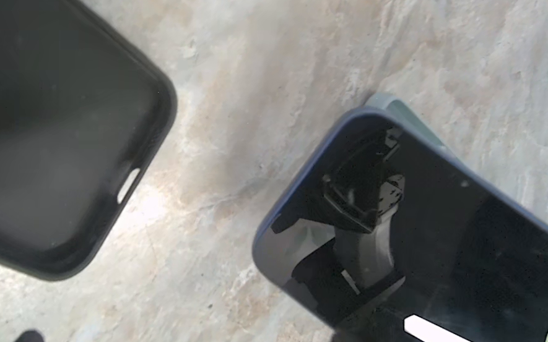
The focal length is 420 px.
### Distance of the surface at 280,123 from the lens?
19 cm

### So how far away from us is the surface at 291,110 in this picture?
20 cm

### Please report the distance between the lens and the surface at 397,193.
15 cm

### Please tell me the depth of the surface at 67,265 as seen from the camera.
14 cm

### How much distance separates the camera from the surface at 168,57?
14 cm

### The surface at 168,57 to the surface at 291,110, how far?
7 cm

